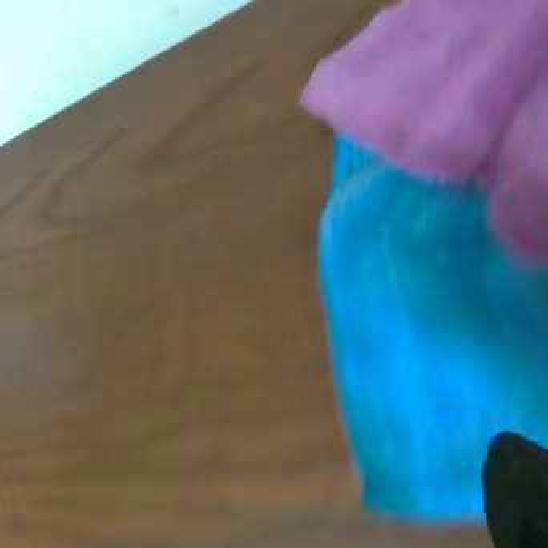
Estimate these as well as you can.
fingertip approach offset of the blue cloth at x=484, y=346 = 103 mm
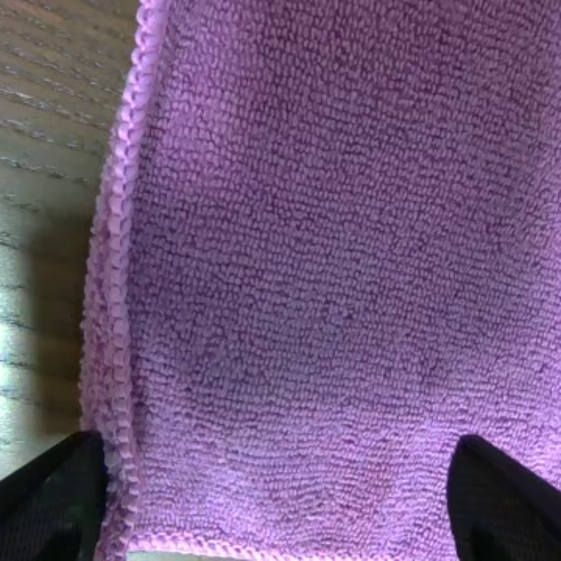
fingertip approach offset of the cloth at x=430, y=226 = 29 mm
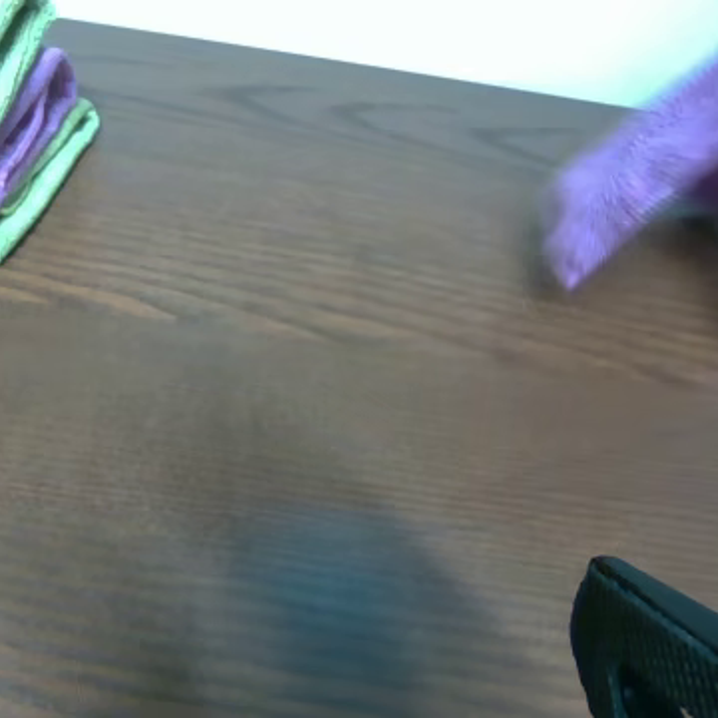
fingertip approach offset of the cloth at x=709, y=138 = 234 mm
